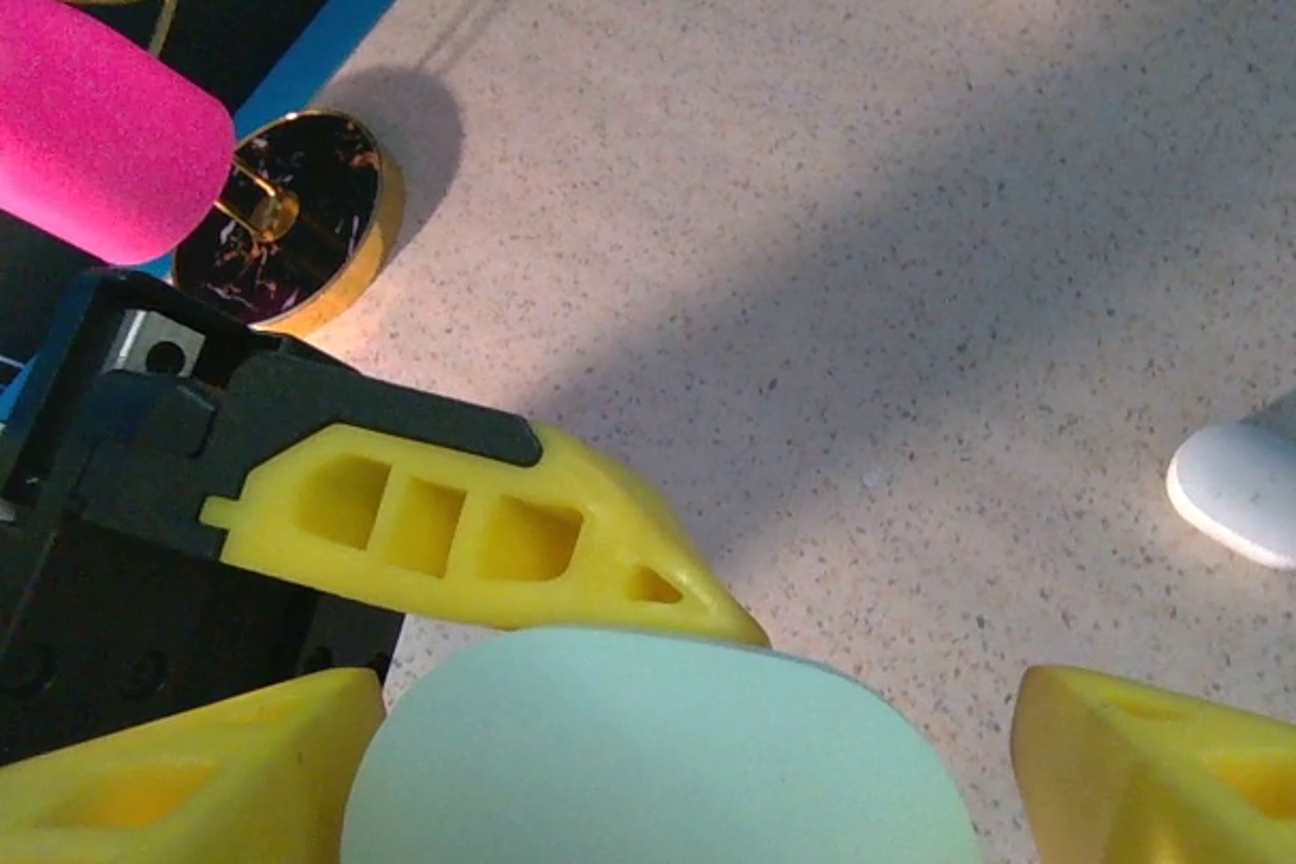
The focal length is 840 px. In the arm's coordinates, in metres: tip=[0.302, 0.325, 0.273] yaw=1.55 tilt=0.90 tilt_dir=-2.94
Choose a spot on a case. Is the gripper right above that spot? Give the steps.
Case: at (665, 743)
Where the gripper would land: (698, 711)
Offset right in the picture ~ 0.002 m
Offset up in the picture ~ -0.004 m
Picture right, in the arm's axes = (cos(yaw), sin(yaw)) = (cos(1.55), sin(1.55)) = (0.021, 1.000)
Picture up, in the arm's axes = (-sin(yaw), cos(yaw)) = (-1.000, 0.021)
Move = offset right * picture right + offset up * picture up = 0.002 * (0.021, 1.000) + (-0.004) * (-1.000, 0.021) = (0.004, 0.002) m
Target = tip + move = (0.302, 0.325) + (0.004, 0.002) = (0.306, 0.327) m
Distance to move = sqrt(0.004**2 + 0.002**2) = 0.004 m
Lined up (within 0.02 m)? 0.004 < 0.02, so yes
